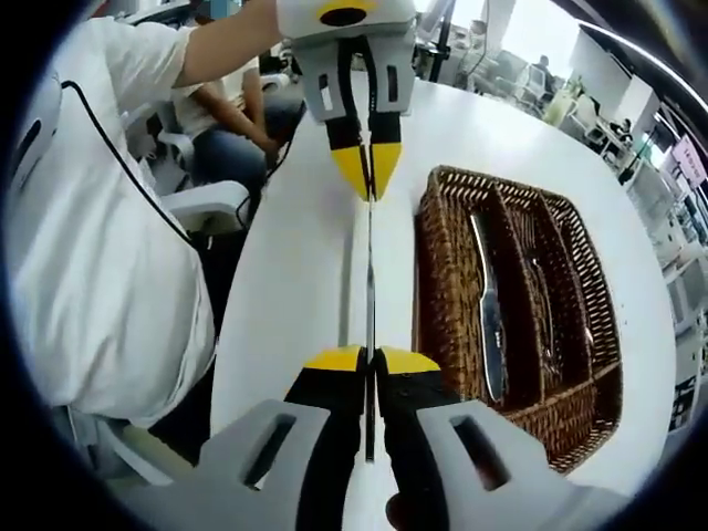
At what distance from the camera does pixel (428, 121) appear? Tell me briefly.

It's 40.0 centimeters away.

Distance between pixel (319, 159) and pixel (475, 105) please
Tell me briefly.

About 48.8 centimeters.

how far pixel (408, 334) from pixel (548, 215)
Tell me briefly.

About 23.1 centimeters.

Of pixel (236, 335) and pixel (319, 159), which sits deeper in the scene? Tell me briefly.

Pixel (319, 159) is further.

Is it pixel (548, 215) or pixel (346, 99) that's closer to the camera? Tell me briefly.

Pixel (346, 99) is closer.

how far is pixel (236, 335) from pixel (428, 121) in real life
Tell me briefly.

Estimated: 46.2 centimeters.

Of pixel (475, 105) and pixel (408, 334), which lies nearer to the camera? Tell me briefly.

Looks like pixel (408, 334).

